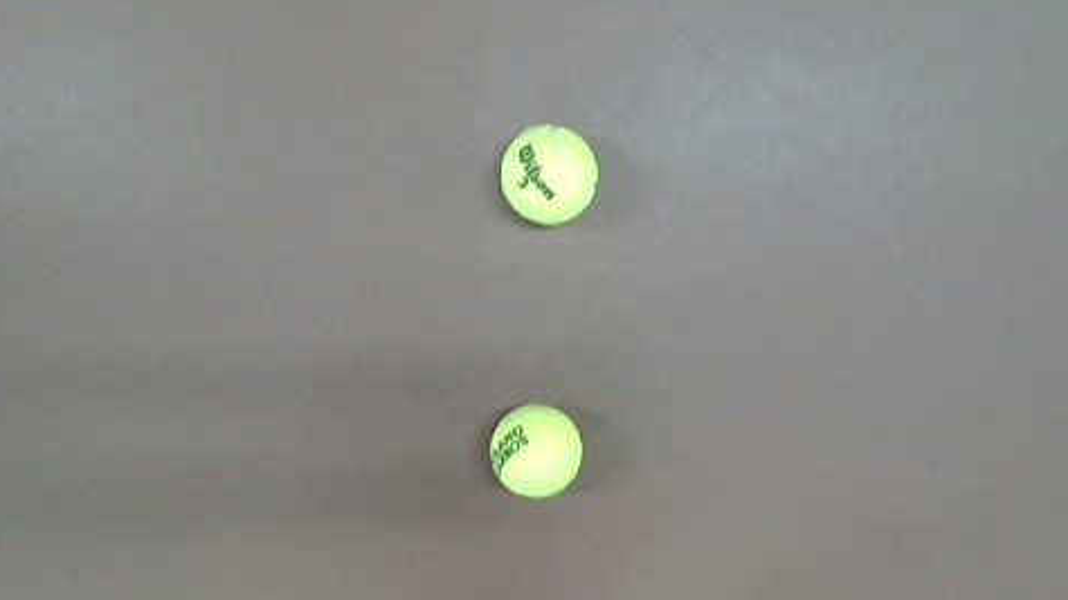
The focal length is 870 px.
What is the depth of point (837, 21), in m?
0.62
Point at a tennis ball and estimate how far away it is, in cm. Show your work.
Location: (547, 169)
Opposite edges: (549, 126), (549, 225)
Size in pixels = 225 − 126 = 99 px
True size ≈ 6.6 cm
Distance = focal length × true size / size in pixels = 870 × 6.6 / 99 = 58.0 cm
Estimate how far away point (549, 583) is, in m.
0.70
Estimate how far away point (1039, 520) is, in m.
0.68
